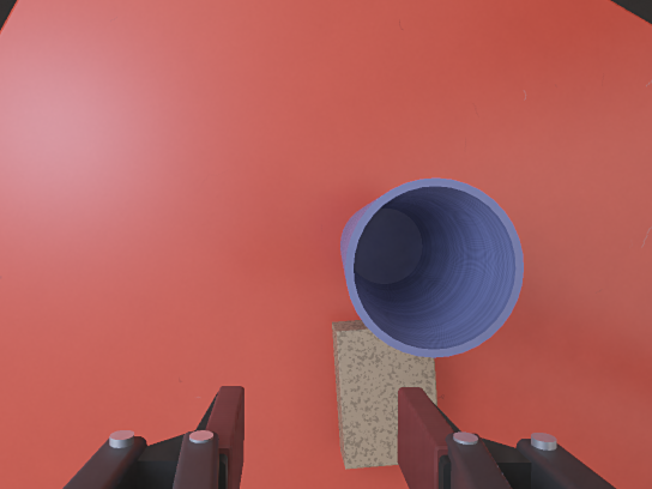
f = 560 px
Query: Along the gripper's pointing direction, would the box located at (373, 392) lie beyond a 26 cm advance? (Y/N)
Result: N
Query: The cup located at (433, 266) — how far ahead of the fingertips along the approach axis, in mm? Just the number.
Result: 135
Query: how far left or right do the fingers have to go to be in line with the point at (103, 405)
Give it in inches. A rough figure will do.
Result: left 4
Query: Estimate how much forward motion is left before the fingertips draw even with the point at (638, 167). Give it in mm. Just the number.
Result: 161
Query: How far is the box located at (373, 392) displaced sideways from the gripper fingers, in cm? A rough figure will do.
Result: right 4
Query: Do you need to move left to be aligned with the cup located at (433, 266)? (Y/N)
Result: N
